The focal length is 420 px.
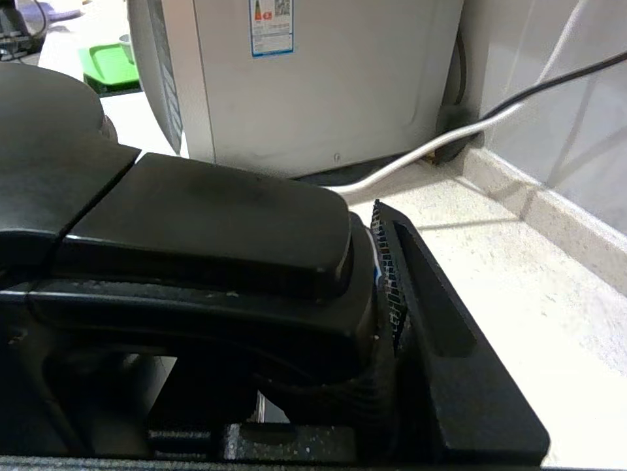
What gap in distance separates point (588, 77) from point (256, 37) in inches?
12.86

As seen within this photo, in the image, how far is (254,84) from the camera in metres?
0.425

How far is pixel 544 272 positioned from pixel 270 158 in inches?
12.64

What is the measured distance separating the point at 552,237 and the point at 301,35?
0.355 metres

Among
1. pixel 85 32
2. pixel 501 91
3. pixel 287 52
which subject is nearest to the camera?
pixel 287 52

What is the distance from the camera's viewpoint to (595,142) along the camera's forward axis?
43.6cm

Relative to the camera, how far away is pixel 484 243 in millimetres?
492

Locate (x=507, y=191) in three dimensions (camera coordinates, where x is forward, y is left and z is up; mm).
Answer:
(541, -243, 55)

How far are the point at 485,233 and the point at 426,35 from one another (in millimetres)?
237

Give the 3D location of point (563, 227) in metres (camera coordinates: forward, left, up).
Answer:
(0.476, -0.275, 0.008)

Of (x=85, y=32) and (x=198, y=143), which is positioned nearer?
(x=198, y=143)

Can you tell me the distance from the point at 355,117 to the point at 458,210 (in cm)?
17.5

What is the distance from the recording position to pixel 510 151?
1.770 feet

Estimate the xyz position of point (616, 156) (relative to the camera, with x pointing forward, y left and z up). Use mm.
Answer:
(420, -292, 77)

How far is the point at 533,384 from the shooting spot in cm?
35.1

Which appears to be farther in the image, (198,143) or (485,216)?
(485,216)

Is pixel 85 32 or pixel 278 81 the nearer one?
pixel 278 81

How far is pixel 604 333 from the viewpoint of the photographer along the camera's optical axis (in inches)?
15.45

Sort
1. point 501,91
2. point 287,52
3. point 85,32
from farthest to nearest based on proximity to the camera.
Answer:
point 85,32, point 501,91, point 287,52

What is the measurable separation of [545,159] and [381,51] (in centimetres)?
22.4

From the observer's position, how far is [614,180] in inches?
16.82

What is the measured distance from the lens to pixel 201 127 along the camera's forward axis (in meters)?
0.428

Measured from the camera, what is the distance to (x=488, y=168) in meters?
0.562
